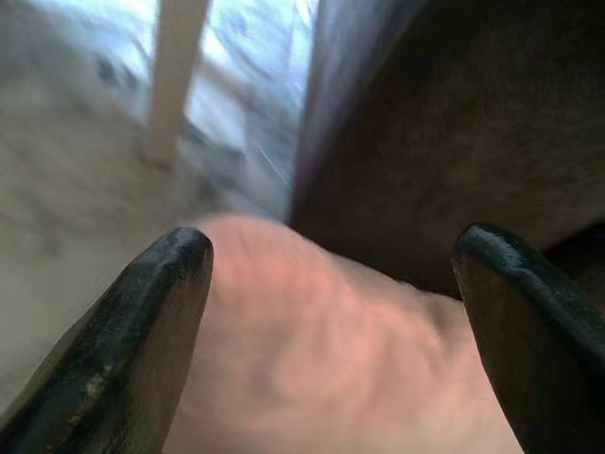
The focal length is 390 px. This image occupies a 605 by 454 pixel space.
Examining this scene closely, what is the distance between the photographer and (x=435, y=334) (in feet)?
0.796

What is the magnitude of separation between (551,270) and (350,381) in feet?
0.494

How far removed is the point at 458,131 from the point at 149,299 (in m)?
0.200

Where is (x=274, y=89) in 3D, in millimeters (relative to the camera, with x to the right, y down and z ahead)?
(-65, -269, 771)

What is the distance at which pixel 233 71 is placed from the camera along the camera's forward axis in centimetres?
75.2

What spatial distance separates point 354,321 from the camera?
8.03 inches

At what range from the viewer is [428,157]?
236 mm

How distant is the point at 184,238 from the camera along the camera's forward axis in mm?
89

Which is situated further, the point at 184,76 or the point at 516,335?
the point at 184,76

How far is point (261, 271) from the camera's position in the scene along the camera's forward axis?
0.576 ft

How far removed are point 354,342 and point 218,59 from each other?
703mm

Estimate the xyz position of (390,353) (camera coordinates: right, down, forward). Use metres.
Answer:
(0.048, 0.074, 0.216)

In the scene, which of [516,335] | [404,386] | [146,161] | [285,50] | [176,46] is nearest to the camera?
[516,335]

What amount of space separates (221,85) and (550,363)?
74.6 centimetres

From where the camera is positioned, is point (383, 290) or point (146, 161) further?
point (146, 161)

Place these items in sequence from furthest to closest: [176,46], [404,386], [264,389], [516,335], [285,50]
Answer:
[285,50] > [176,46] > [404,386] > [264,389] > [516,335]

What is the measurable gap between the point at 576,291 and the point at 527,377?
0.018 m

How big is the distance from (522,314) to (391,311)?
0.164m

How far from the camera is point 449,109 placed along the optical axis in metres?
0.205

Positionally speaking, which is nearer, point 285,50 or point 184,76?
point 184,76

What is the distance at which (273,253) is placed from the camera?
18.5cm

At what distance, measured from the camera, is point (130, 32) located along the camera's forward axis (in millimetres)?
703

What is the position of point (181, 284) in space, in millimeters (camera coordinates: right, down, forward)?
(-25, 12, 76)
